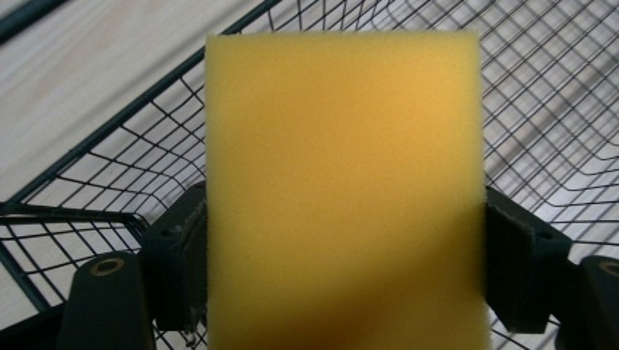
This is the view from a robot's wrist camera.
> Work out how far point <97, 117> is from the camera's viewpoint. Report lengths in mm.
180 mm
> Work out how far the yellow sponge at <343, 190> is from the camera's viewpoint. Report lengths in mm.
74 mm
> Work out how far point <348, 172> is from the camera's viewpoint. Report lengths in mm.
74 mm
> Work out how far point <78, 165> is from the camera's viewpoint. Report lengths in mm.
174 mm
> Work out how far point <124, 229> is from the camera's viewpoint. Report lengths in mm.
170 mm
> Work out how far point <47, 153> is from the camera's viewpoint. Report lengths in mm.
176 mm
